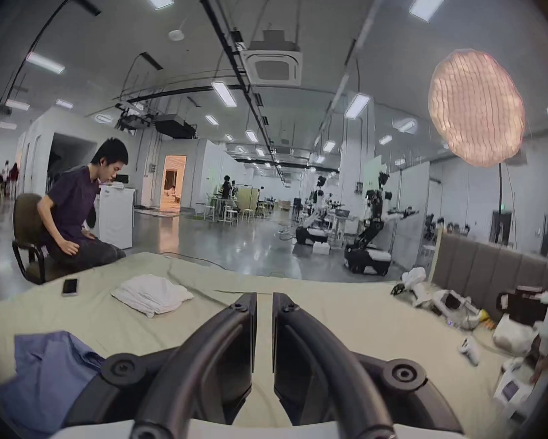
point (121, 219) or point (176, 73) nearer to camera Point (121, 219), I think.
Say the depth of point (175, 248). Roughly 8.9 feet from the viewpoint.
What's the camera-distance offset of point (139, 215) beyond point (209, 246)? 5.7 feet farther.
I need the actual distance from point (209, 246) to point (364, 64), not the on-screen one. Best guess: 19.3 feet.
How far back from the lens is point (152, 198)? 21.0 feet or so.
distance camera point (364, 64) 11.8 feet or so.
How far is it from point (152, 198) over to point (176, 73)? Approximately 15.3 feet.
